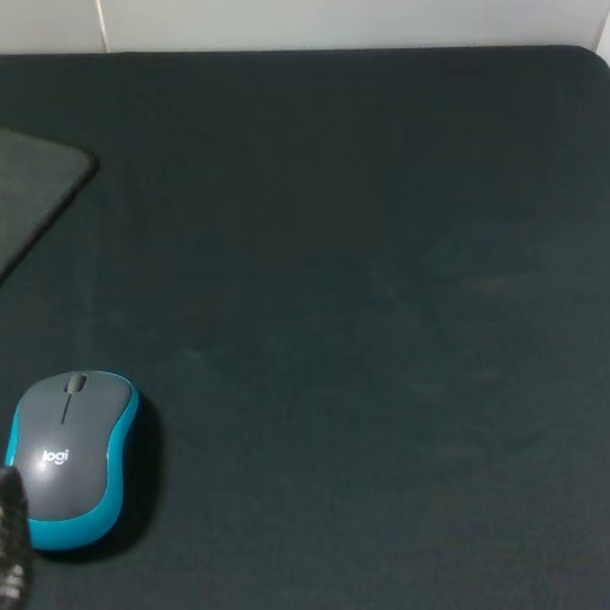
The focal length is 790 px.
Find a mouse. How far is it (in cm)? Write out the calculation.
Pixel: (75, 417)
Edge pixels: (52, 551), (81, 371)
Apparent size = sqrt((81 - 52)^2 + (551 - 371)^2) = 182 px
Real size: about 8.7 cm
Depth = focal length * real size / apparent size = 790 * 8.7 / 182 = 37.8 cm
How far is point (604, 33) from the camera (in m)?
0.66
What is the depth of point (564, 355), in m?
0.45
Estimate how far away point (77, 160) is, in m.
0.55
